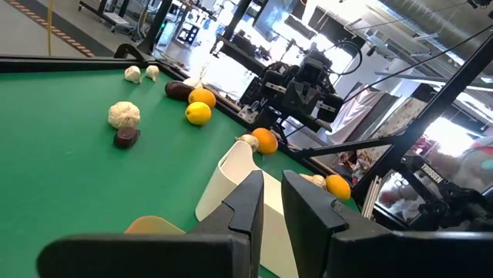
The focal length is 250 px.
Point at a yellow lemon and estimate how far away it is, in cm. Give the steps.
Pixel: (197, 112)
Edges: (186, 113), (210, 113)
Span in pixels = 210 - 186 = 24 px
Physical span: about 5.4 cm
Depth = focal length * physical span / span in pixels = 250 * 5.4 / 24 = 56.2 cm
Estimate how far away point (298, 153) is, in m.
0.759
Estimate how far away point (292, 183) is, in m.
0.089
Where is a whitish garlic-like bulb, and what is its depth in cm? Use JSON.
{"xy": [132, 72], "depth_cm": 55.0}
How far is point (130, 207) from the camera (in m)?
0.281
